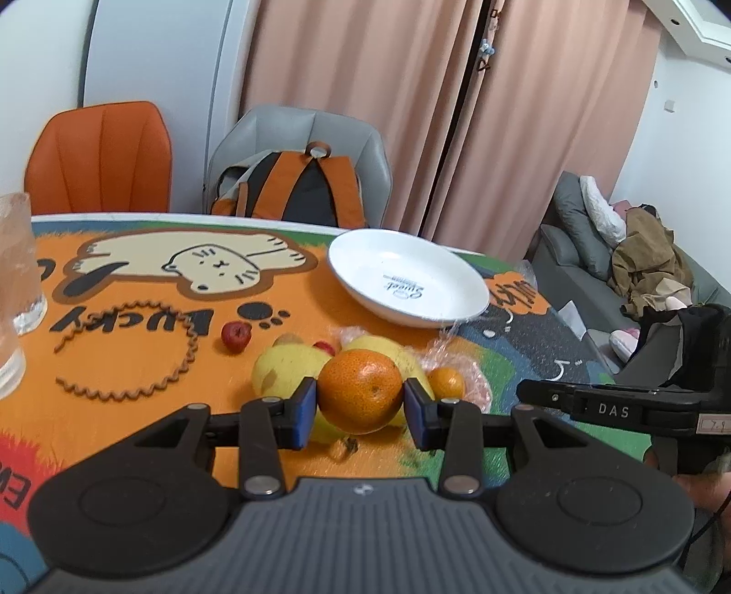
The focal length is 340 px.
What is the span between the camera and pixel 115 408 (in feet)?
0.663

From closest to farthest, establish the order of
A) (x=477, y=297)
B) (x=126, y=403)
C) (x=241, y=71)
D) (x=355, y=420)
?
(x=355, y=420), (x=126, y=403), (x=477, y=297), (x=241, y=71)

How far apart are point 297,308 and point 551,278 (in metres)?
1.921

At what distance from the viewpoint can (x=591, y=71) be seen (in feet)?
4.298

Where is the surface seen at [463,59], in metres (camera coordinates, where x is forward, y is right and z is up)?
(1.223, 0.470, 1.138)

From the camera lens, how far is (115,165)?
743mm

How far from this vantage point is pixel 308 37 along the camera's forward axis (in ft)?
3.663

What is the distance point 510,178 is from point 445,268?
155.7cm

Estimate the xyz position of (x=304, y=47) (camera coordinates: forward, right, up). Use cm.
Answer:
(114.6, -24.7, 110.9)

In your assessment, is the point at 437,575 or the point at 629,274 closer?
the point at 437,575

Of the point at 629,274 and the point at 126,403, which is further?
the point at 629,274

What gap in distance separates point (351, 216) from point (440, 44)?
1.153 metres

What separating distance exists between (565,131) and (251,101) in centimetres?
173.0

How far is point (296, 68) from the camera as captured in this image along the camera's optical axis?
1.202 m

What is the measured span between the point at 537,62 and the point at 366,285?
1.764 metres

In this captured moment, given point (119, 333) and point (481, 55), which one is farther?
point (481, 55)

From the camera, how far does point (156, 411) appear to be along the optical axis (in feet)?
0.704

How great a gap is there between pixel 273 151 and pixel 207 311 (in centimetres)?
61.5

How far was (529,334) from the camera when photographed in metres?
0.429

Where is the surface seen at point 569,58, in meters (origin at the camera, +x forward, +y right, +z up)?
(1.254, 1.164, 1.382)

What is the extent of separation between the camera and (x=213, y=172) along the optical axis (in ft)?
2.452

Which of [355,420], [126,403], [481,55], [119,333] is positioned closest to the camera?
[355,420]

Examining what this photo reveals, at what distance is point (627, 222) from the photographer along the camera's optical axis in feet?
5.524
